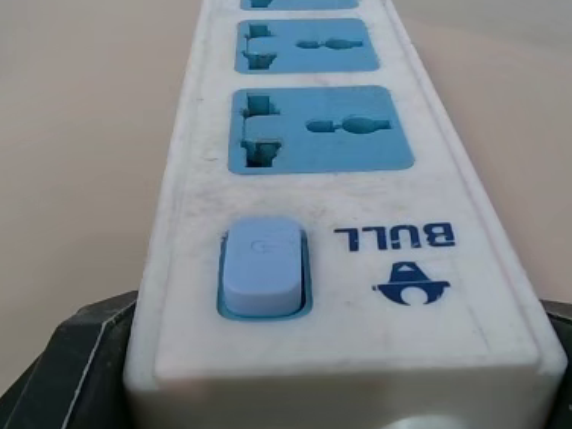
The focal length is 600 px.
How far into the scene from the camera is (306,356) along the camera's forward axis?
70 millimetres

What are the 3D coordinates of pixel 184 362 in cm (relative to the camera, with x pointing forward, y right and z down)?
(6.9, -1.2, 1.7)

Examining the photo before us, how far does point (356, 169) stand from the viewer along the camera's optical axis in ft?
0.329

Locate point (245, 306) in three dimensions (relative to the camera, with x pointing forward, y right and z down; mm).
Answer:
(74, -5, 11)

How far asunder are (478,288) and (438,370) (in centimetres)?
1.5

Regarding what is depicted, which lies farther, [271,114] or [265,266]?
[271,114]

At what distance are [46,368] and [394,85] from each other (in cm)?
9.0

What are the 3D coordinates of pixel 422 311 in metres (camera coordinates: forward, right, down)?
(0.075, 0.017, 0.012)

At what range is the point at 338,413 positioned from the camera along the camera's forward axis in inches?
2.86

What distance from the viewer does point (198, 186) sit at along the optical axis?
0.318 feet

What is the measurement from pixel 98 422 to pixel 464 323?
4.5cm

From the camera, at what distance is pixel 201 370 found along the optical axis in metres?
0.068

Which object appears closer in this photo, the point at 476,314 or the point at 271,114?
the point at 476,314

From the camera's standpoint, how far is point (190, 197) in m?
0.095

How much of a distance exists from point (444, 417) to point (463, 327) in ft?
0.038

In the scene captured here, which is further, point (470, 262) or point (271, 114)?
point (271, 114)

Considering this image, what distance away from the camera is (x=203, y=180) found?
3.88 inches

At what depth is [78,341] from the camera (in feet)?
0.237

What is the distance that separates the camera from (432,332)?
2.86 inches

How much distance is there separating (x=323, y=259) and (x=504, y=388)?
0.094 ft
